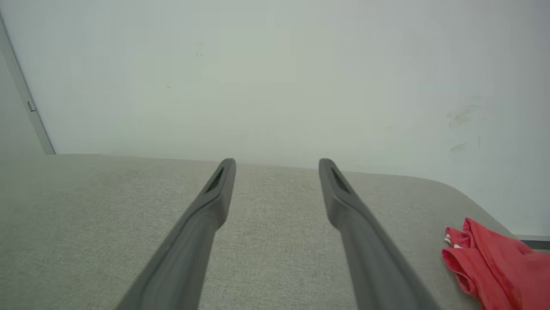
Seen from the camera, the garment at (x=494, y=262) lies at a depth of 22.4 cm.
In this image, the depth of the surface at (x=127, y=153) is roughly 74.4 cm.
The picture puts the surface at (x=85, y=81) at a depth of 66.7 cm.
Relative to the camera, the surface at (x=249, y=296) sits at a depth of 21.6 cm.
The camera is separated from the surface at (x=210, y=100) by 63.4 cm.
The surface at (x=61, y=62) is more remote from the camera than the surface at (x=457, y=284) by 41.9 cm.
